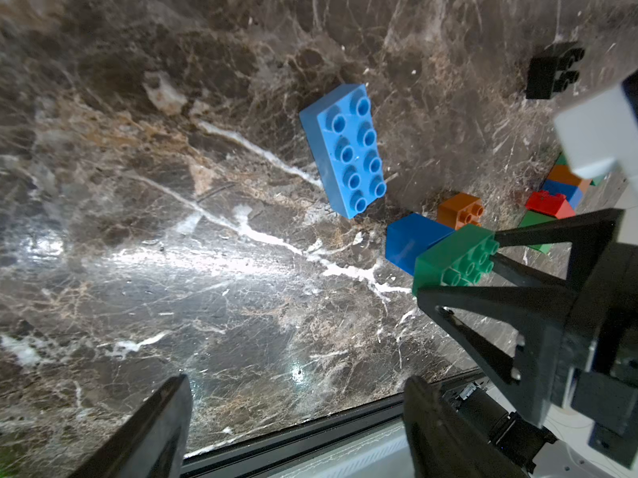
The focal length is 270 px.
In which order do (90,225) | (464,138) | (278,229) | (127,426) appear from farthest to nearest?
(464,138) > (278,229) > (90,225) > (127,426)

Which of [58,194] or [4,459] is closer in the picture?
[58,194]

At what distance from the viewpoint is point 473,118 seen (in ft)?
0.765

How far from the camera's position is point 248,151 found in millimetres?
138

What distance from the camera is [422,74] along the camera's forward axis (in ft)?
0.605

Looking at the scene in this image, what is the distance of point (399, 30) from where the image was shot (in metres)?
0.162

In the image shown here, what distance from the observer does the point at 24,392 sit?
0.391 ft

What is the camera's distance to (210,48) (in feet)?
0.367

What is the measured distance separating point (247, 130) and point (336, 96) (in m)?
0.049

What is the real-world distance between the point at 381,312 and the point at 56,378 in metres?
0.245

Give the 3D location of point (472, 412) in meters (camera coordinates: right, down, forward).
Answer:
(0.261, 0.279, 0.487)

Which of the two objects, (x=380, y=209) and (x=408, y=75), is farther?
(x=380, y=209)

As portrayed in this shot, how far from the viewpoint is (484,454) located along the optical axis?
0.065 m

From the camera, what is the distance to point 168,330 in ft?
0.493

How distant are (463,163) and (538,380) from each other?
0.172 metres

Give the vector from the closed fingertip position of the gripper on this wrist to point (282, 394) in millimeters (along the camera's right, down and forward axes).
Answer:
(-24, 79, 141)

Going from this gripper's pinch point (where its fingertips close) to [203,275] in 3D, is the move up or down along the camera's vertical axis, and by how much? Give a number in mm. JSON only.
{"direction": "up", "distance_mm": 31}

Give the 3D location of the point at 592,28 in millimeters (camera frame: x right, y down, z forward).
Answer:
(258, -188, 281)

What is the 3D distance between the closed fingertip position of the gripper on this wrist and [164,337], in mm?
100

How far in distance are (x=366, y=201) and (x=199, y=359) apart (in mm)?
144

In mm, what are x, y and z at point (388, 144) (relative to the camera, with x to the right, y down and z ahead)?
(47, -61, 191)

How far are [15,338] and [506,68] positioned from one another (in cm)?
35.7

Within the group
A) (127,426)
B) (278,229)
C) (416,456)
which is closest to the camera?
(127,426)

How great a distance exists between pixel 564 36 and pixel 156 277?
377mm

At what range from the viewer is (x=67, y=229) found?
10.6 cm

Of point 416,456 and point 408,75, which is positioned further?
point 408,75

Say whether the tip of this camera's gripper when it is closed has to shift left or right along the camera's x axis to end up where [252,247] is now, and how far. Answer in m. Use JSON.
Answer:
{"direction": "left", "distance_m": 0.033}
